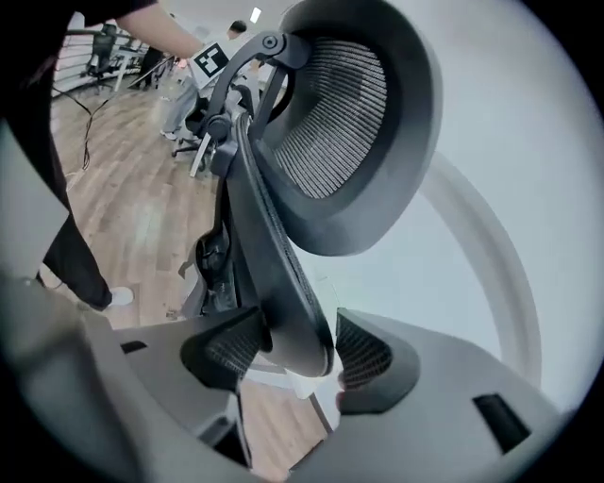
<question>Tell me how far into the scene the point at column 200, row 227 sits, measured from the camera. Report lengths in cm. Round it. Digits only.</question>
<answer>108</answer>
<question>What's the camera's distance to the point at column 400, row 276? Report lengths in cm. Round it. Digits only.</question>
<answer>66</answer>
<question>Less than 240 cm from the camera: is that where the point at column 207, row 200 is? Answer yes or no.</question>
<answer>yes</answer>
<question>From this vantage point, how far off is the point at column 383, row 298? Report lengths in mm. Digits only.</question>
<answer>616</answer>
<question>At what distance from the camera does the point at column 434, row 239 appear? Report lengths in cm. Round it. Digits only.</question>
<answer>59</answer>
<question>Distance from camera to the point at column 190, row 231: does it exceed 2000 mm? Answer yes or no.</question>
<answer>no</answer>
